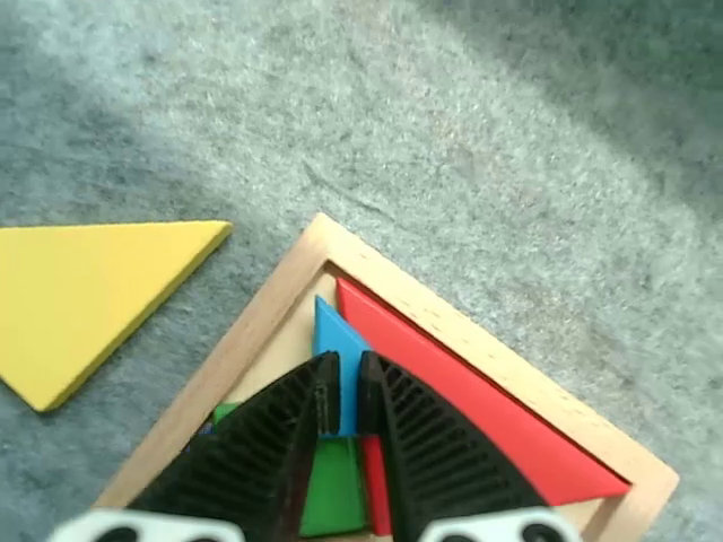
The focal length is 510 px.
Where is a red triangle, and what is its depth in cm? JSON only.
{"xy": [563, 473], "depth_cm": 13.4}
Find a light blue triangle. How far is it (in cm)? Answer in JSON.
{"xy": [334, 335], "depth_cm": 12.8}
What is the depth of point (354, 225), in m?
0.147
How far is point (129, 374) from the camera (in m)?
0.140
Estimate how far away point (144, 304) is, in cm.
13.3
